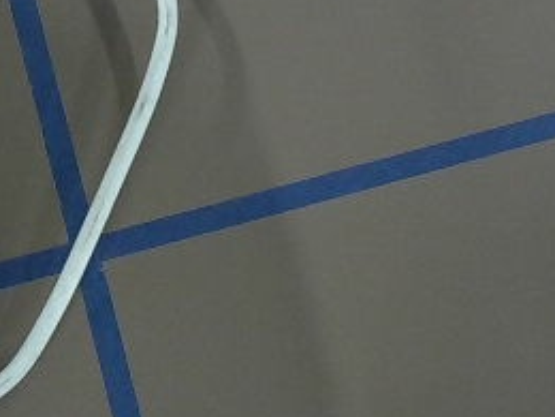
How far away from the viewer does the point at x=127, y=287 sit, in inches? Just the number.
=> 14.4
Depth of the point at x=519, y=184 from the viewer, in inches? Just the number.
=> 15.2
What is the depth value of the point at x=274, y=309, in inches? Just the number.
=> 14.6
